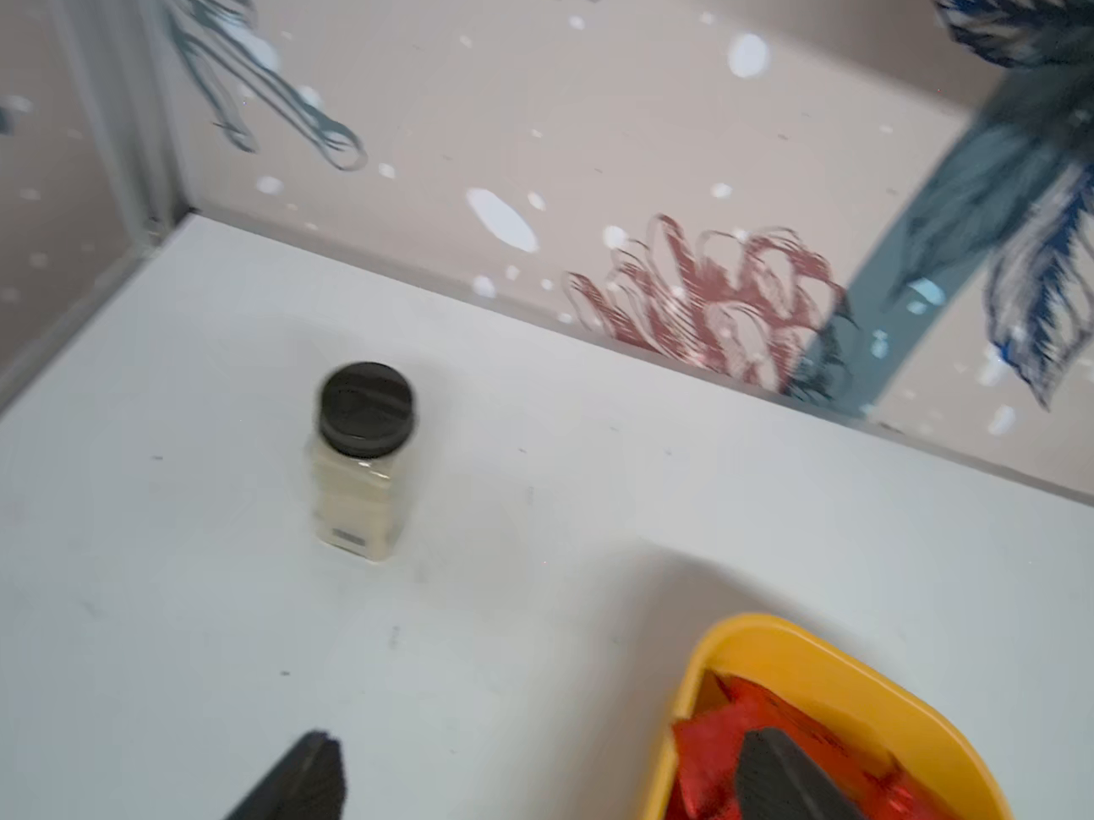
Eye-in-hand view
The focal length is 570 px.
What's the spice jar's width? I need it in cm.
4.1
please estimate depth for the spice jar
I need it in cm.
25.1
